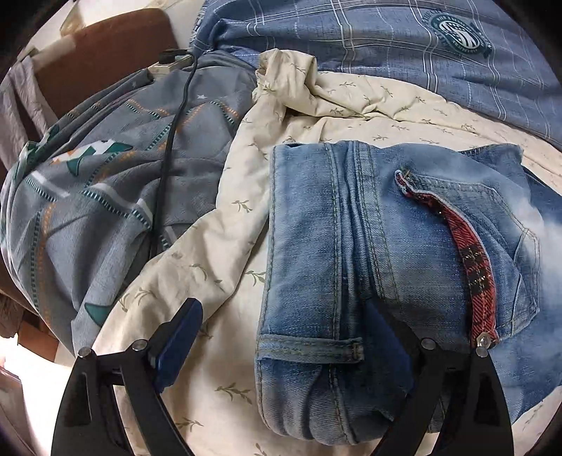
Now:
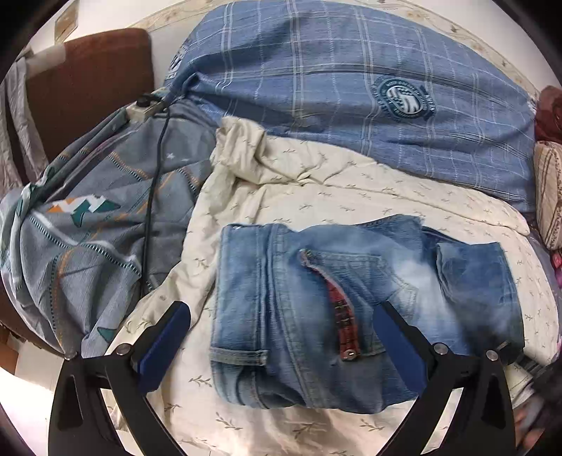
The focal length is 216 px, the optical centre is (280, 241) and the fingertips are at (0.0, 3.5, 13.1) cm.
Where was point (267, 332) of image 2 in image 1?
[359, 311]
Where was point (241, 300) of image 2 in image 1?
[313, 258]
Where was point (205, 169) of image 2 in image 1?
[245, 102]
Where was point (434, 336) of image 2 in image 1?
[553, 307]
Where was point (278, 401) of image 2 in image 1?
[374, 428]
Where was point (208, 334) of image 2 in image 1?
[254, 315]
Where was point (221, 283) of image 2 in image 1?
[277, 230]
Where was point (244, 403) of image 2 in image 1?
[313, 436]
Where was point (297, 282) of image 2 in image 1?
[398, 226]
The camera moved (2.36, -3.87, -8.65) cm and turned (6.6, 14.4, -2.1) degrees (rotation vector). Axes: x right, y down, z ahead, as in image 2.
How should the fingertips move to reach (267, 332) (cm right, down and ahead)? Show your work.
In image 1: (359, 311)
Lens distortion: too large to triangulate
Depth by eye: about 17.2 cm
Right of the camera: about -1.1 cm
Down from the camera: about 7.9 cm
From the fingertips = (right, down, depth) - fingertips = (-1.1, 7.9, 17.2) - (0.0, 3.5, 13.1) = (-1.1, 4.4, 4.1) cm
Between the fingers? no
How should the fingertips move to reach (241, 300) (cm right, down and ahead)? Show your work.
In image 1: (313, 258)
Lens distortion: too large to triangulate
Depth by eye: about 18.9 cm
Right of the camera: about -3.5 cm
Down from the camera: about 5.4 cm
From the fingertips = (right, down, depth) - fingertips = (-3.5, 5.4, 18.9) - (0.0, 3.5, 13.1) = (-3.5, 1.9, 5.8) cm
Between the fingers? no
